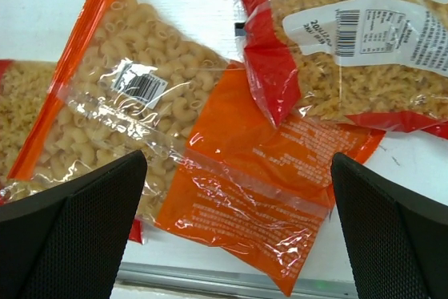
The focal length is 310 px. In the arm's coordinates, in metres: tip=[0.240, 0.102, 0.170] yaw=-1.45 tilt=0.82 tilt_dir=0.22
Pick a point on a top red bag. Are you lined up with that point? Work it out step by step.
Top red bag: at (363, 30)
Where the gripper would land if lowered straight down: (257, 133)
Gap right in the picture ≈ 0.076 m
Gap up in the picture ≈ 0.076 m
Picture right, in the arm's axes = (cos(yaw), sin(yaw)) = (cos(-1.45), sin(-1.45)) = (0.121, -0.993)
Picture up, in the arm's axes = (-sin(yaw), cos(yaw)) = (0.993, 0.121)
Move = gap right × picture right + gap up × picture up = 0.076 × (0.121, -0.993) + 0.076 × (0.993, 0.121) = (0.085, -0.066) m
Target = tip + move = (0.240, 0.102) + (0.085, -0.066) = (0.325, 0.036) m
Distance to move = √(0.085² + (-0.066)²) = 0.108 m
Lined up (within 0.02 m)? 0.108 ≥ 0.02, so no
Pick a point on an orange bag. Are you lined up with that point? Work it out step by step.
Orange bag: at (251, 194)
Where the gripper would land if lowered straight down: (257, 133)
Gap right in the picture ≈ -0.003 m
Gap up in the picture ≈ -0.050 m
Picture right, in the arm's axes = (cos(yaw), sin(yaw)) = (cos(-1.45), sin(-1.45)) = (0.121, -0.993)
Picture up, in the arm's axes = (-sin(yaw), cos(yaw)) = (0.993, 0.121)
Move = gap right × picture right + gap up × picture up = -0.003 × (0.121, -0.993) + (-0.050) × (0.993, 0.121) = (-0.050, -0.003) m
Target = tip + move = (0.240, 0.102) + (-0.050, -0.003) = (0.190, 0.099) m
Distance to move = √((-0.050)² + (-0.003)²) = 0.050 m
Lined up (within 0.02 m)? 0.050 ≥ 0.02, so no
